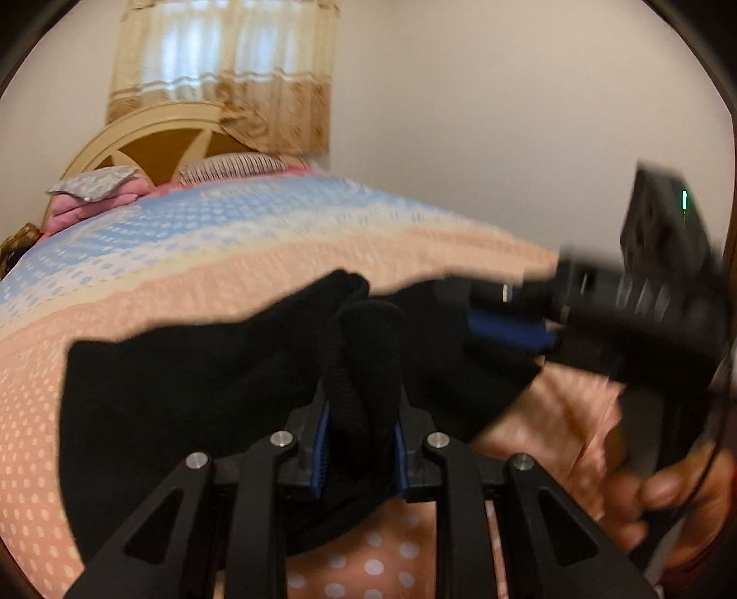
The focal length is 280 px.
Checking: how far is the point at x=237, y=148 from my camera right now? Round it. 142 centimeters.
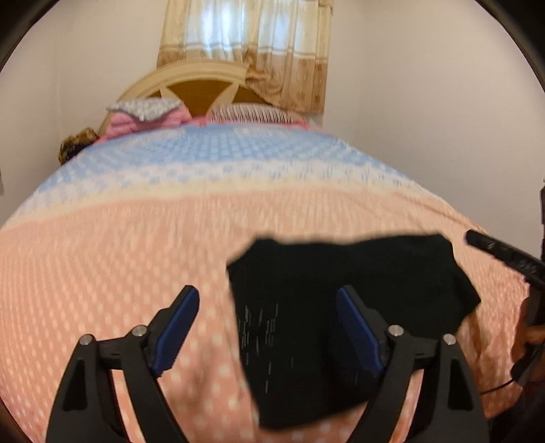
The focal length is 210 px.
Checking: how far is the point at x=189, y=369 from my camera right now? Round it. 15 centimeters.
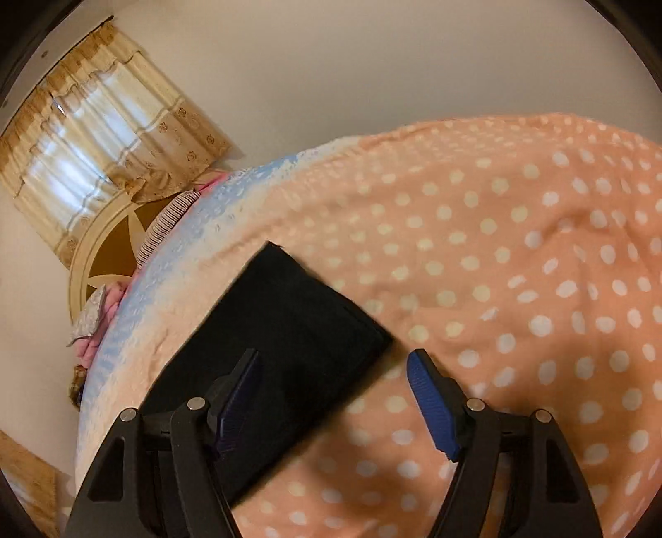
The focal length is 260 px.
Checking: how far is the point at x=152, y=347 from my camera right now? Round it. 34 centimeters.
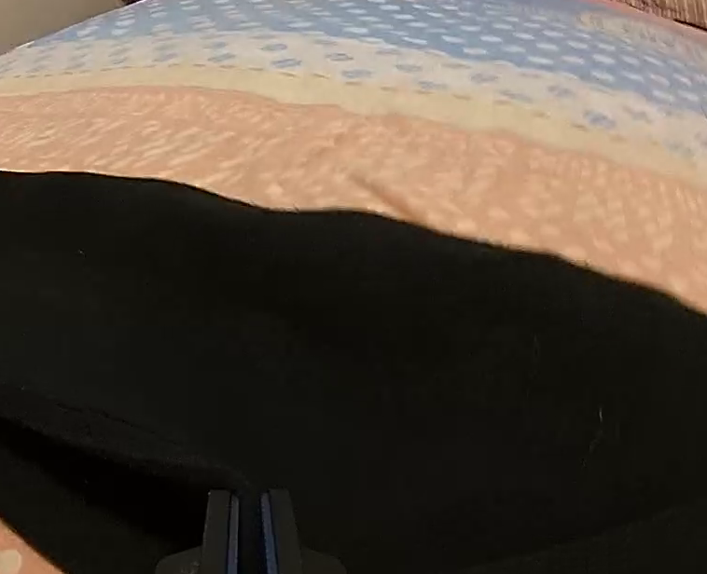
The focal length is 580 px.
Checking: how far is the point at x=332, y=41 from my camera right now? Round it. 61 centimeters.
